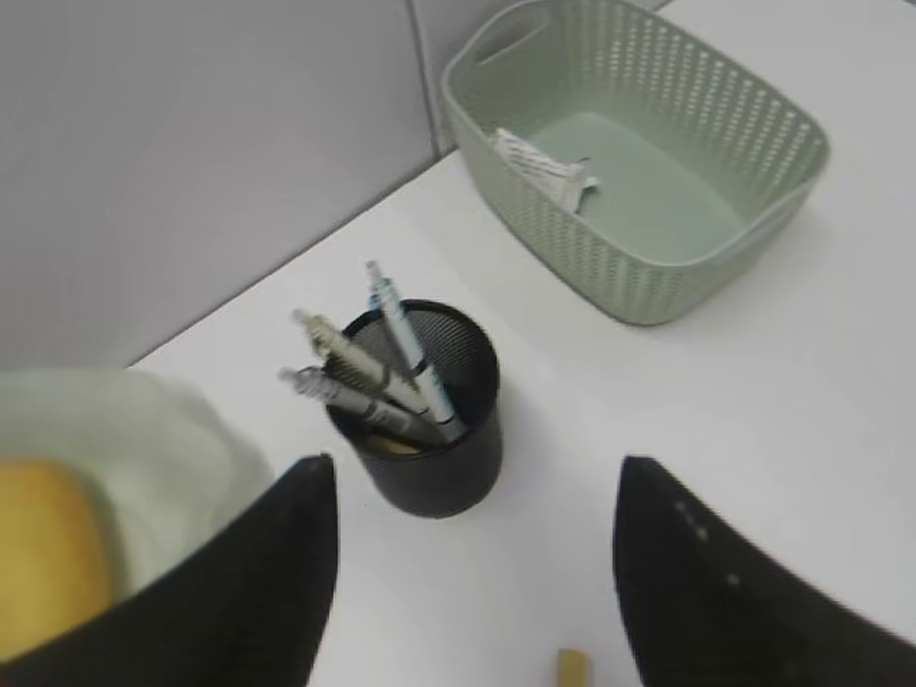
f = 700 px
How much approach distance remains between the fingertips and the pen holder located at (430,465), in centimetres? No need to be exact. 17 centimeters
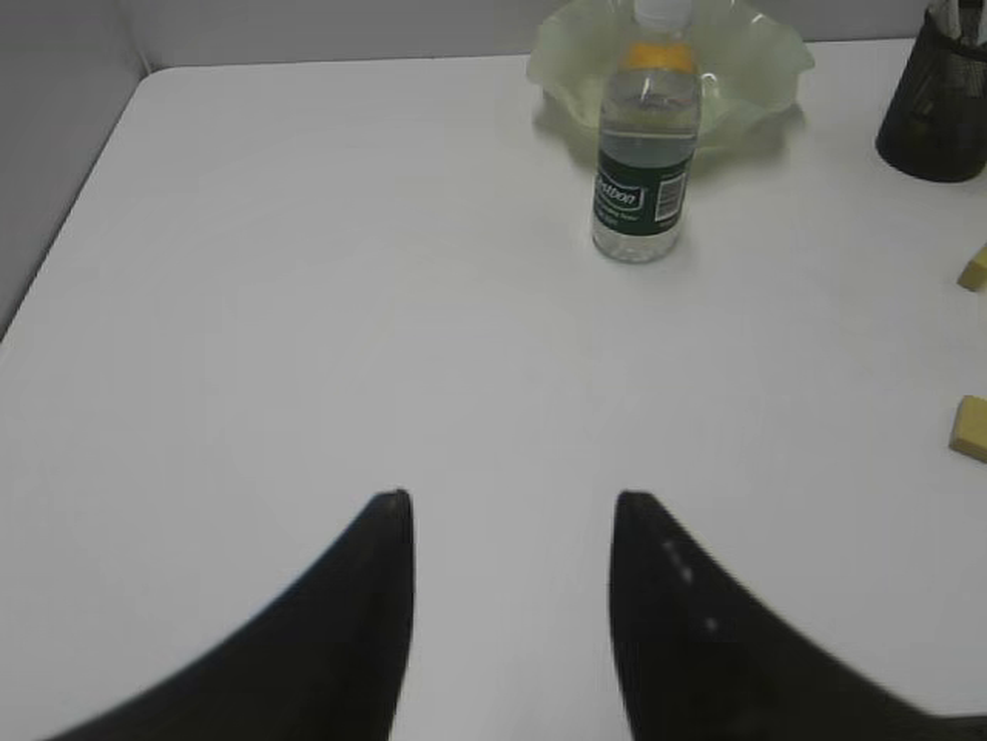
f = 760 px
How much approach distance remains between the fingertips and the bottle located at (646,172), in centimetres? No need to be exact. 36 centimeters
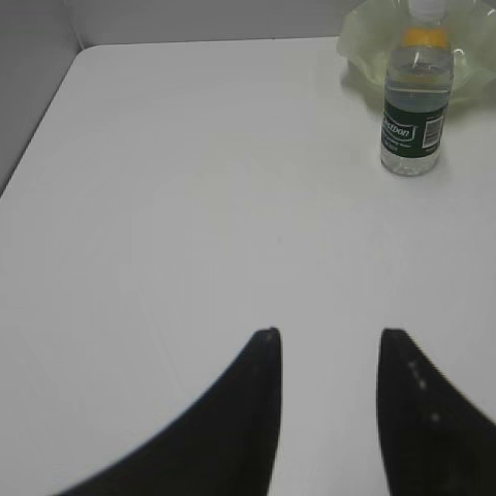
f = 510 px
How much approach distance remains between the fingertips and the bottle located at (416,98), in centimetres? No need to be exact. 35 centimeters
